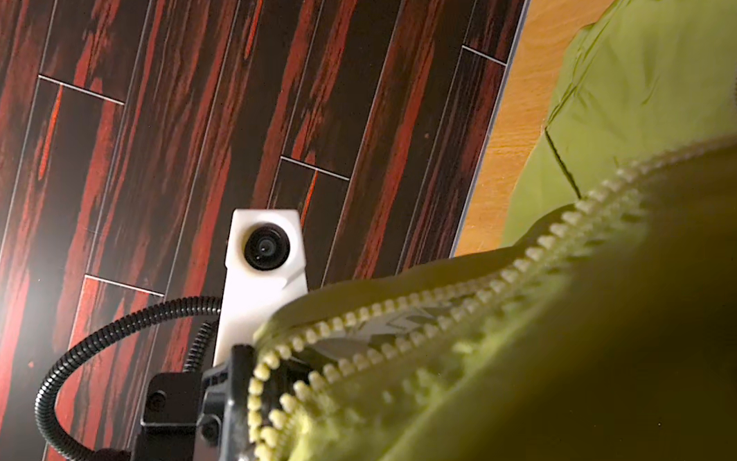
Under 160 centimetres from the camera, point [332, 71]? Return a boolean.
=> True
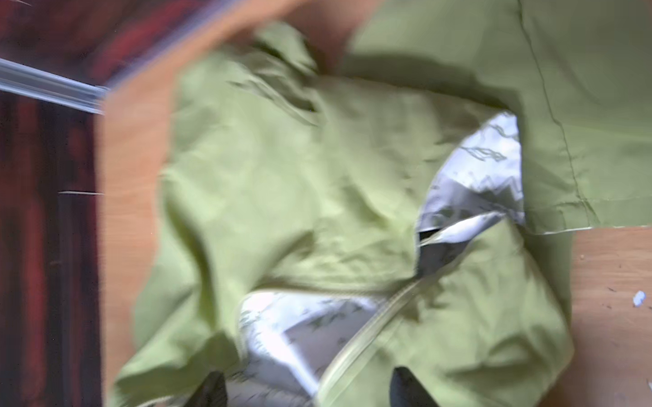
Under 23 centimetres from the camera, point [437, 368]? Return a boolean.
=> True
